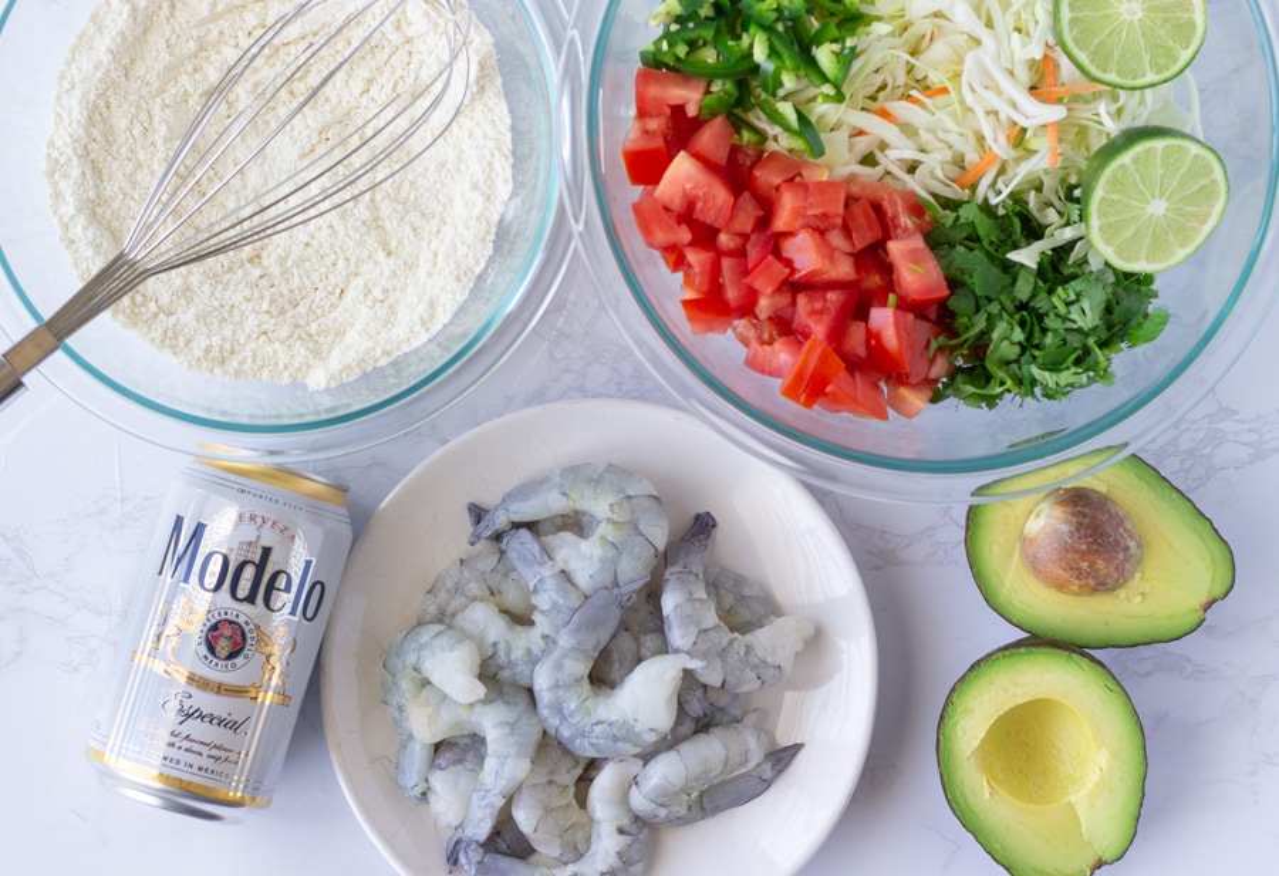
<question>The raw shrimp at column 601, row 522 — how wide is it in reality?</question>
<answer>45 millimetres.</answer>
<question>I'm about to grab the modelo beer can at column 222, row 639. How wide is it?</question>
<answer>65 millimetres.</answer>
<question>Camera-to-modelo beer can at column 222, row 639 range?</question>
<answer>553 millimetres.</answer>
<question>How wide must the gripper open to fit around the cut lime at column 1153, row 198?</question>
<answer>49 millimetres.</answer>
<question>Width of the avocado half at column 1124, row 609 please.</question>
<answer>68 millimetres.</answer>
